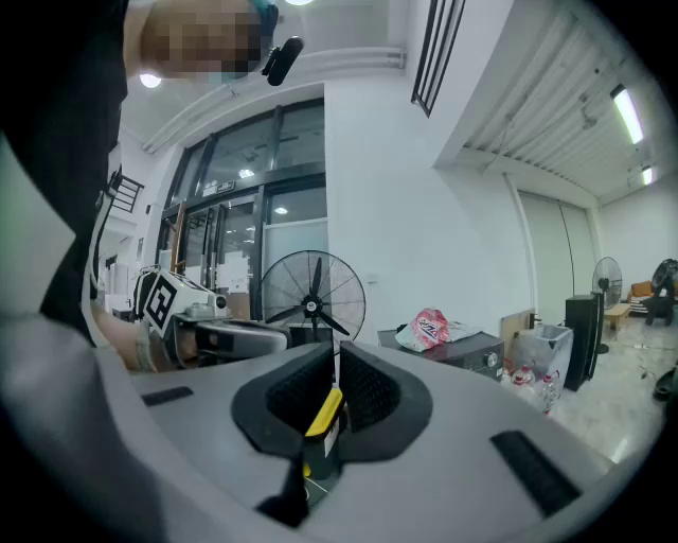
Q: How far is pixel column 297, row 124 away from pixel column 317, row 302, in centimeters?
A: 294.4
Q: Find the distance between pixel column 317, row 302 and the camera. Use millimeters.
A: 1101
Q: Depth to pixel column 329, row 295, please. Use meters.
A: 1.171
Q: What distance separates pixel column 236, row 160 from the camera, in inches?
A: 85.2
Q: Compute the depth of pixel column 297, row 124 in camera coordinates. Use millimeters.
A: 2148
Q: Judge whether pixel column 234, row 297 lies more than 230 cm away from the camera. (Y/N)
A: N
